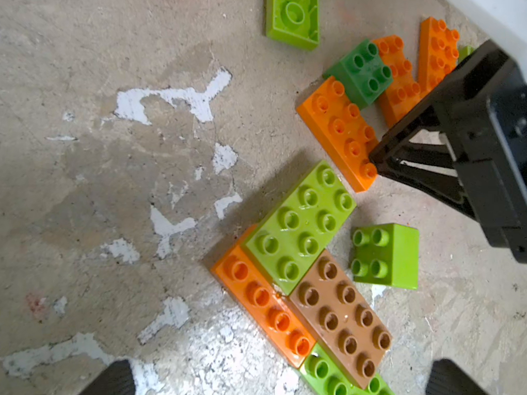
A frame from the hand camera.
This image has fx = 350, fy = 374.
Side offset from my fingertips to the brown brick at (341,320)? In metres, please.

It comes to 0.028m to the right.

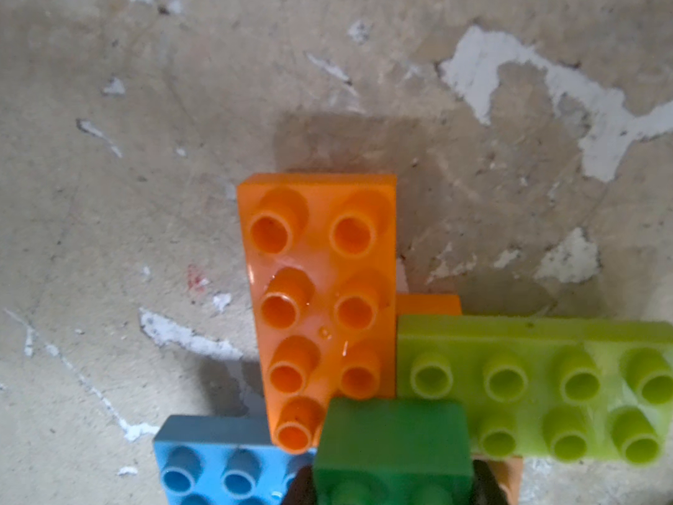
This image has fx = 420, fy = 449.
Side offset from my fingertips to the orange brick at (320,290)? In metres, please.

It comes to 0.014m to the left.

